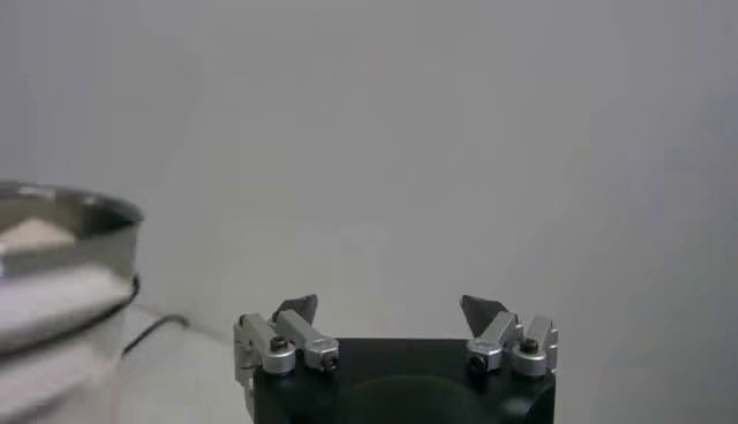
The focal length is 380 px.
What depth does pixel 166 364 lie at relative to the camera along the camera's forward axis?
505mm

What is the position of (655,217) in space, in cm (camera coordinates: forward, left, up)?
(38.8, -29.3, -0.4)

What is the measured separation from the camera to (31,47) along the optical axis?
683mm

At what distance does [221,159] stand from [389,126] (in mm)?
263

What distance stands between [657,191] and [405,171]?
268 mm

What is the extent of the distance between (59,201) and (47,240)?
6.7 centimetres

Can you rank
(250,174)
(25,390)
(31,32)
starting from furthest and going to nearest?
(31,32)
(250,174)
(25,390)

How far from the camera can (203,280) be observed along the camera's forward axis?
588mm

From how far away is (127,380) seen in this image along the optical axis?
1.511ft

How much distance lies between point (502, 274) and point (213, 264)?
0.419m

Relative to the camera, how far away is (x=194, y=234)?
0.587m

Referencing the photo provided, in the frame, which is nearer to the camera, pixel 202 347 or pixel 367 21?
pixel 367 21

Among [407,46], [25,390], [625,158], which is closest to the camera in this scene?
[25,390]

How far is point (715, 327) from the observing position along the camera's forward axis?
1.257ft

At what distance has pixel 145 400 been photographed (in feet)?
1.423

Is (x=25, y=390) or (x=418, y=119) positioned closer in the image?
(x=25, y=390)

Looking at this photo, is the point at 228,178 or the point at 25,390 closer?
the point at 25,390

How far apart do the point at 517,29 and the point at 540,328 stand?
362 mm

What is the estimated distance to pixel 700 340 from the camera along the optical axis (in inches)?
15.29

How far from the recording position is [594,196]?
40.3 cm

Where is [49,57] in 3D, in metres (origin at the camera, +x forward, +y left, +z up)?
(0.670, 0.580, 0.280)

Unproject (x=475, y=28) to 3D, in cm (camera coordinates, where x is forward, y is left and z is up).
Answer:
(42.5, -11.6, 21.0)

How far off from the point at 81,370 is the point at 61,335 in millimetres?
28
